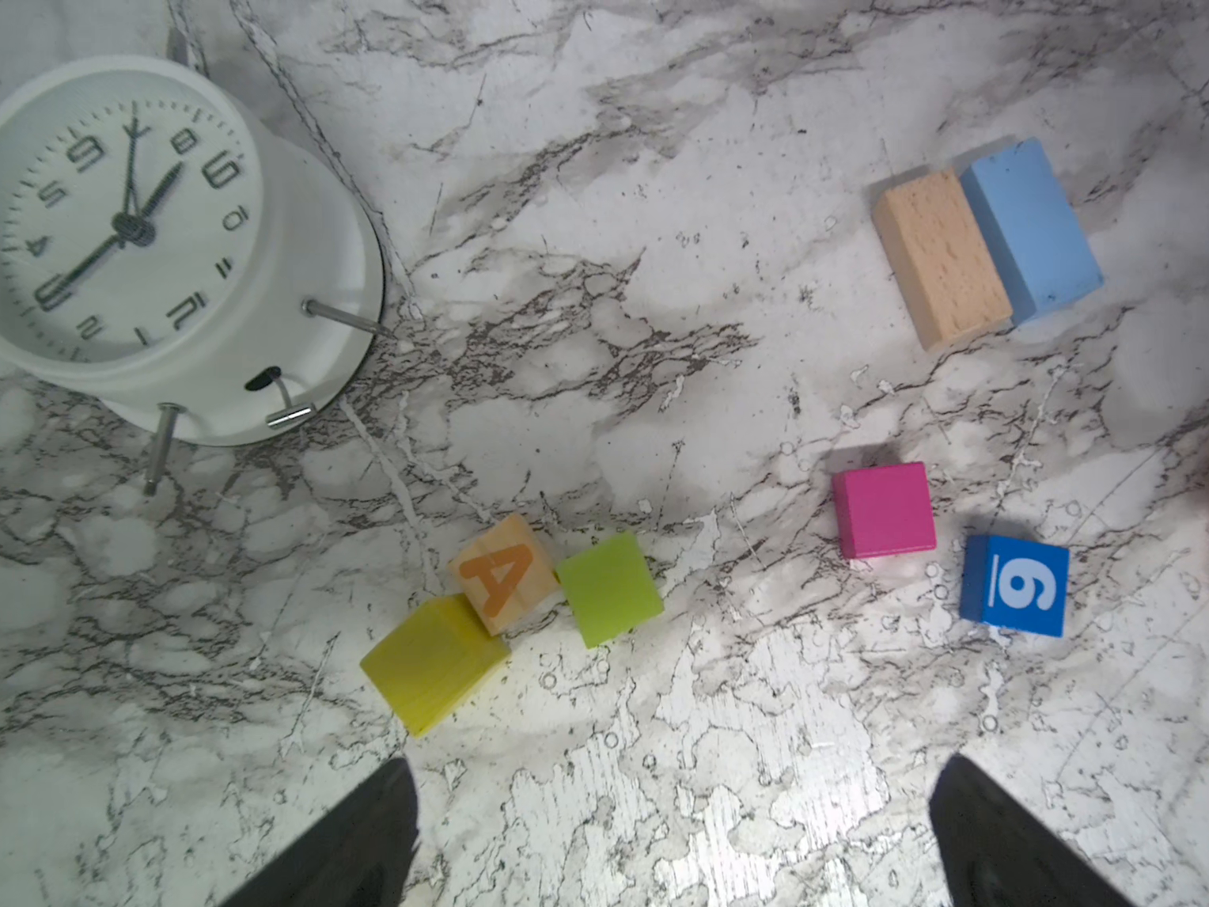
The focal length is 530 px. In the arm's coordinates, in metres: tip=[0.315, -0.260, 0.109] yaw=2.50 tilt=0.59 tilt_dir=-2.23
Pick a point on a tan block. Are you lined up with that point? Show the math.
Tan block: at (925, 222)
Spot straight below the gripper: (662, 670)
Gap right in the image ≈ 0.100 m
Gap up in the image ≈ 0.156 m
Image right, in the arm's axes = (cos(yaw), sin(yaw)) = (cos(2.50), sin(2.50)) = (-0.801, 0.598)
Image up, in the arm's axes = (-sin(yaw), cos(yaw)) = (-0.598, -0.801)
Move = gap right × image right + gap up × image up = 0.100 × (-0.801, 0.598) + 0.156 × (-0.598, -0.801) = (-0.173, -0.065) m
New position = tip + move = (0.315, -0.260) + (-0.173, -0.065) = (0.142, -0.325) m
Length of the move = √((-0.173)² + (-0.065)²) = 0.185 m
Lined up (within 0.02 m)? 0.185 ≥ 0.02, so no
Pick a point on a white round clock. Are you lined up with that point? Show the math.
White round clock: at (144, 232)
Spot straight below the gripper: (662, 670)
Gap right in the image ≈ -0.167 m
Gap up in the image ≈ 0.136 m
Image right, in the arm's axes = (cos(yaw), sin(yaw)) = (cos(2.50), sin(2.50)) = (-0.801, 0.598)
Image up, in the arm's axes = (-sin(yaw), cos(yaw)) = (-0.598, -0.801)
Move = gap right × image right + gap up × image up = -0.167 × (-0.801, 0.598) + 0.136 × (-0.598, -0.801) = (0.052, -0.209) m
New position = tip + move = (0.315, -0.260) + (0.052, -0.209) = (0.367, -0.469) m
Length of the move = √(0.052² + (-0.209)²) = 0.215 m
Lined up (within 0.02 m)? 0.215 ≥ 0.02, so no
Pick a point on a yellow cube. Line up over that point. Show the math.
Yellow cube: at (439, 654)
Spot straight below the gripper: (662, 670)
Gap right in the image ≈ -0.071 m
Gap up in the image ≈ 0.010 m
Image right, in the arm's axes = (cos(yaw), sin(yaw)) = (cos(2.50), sin(2.50)) = (-0.801, 0.598)
Image up, in the arm's axes = (-sin(yaw), cos(yaw)) = (-0.598, -0.801)
Move = gap right × image right + gap up × image up = -0.071 × (-0.801, 0.598) + 0.010 × (-0.598, -0.801) = (0.051, -0.050) m
New position = tip + move = (0.315, -0.260) + (0.051, -0.050) = (0.366, -0.310) m
Length of the move = √(0.051² + (-0.050)²) = 0.071 m
Lined up before the move (within 0.02 m)? 0.071 ≥ 0.02, so no
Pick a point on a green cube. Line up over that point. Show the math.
Green cube: at (608, 582)
Spot straight below the gripper: (662, 670)
Gap right in the image ≈ -0.018 m
Gap up in the image ≈ 0.031 m
Image right, in the arm's axes = (cos(yaw), sin(yaw)) = (cos(2.50), sin(2.50)) = (-0.801, 0.598)
Image up, in the arm's axes = (-sin(yaw), cos(yaw)) = (-0.598, -0.801)
Move = gap right × image right + gap up × image up = -0.018 × (-0.801, 0.598) + 0.031 × (-0.598, -0.801) = (-0.004, -0.036) m
New position = tip + move = (0.315, -0.260) + (-0.004, -0.036) = (0.311, -0.296) m
Length of the move = √((-0.004)² + (-0.036)²) = 0.036 m
Lined up before the move (within 0.02 m)? 0.036 ≥ 0.02, so no
